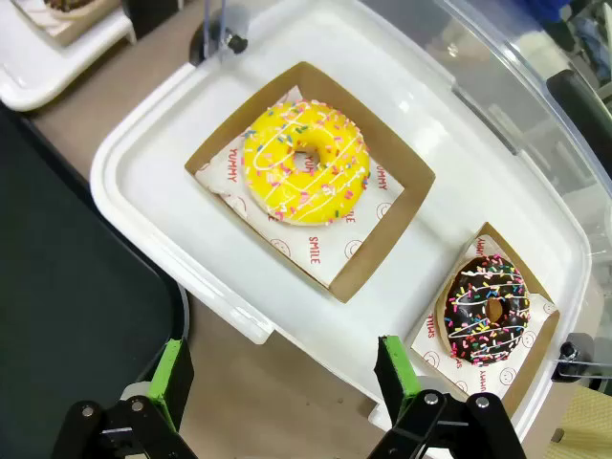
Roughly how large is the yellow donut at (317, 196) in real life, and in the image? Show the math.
True size ≈ 8.7 cm
Opposite edges: (245, 162), (368, 162)
Apparent size = 368 - 245 = 123 px
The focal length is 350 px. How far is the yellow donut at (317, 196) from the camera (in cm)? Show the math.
Depth = focal length * true size / apparent size = 350 * 8.7 / 123 = 24.8 cm
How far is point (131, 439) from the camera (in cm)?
8.0
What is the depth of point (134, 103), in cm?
24.9
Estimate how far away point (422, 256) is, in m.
0.28
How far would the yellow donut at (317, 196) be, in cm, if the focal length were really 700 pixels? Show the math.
Depth = focal length * true size / apparent size = 700 * 8.7 / 123 = 49.5 cm
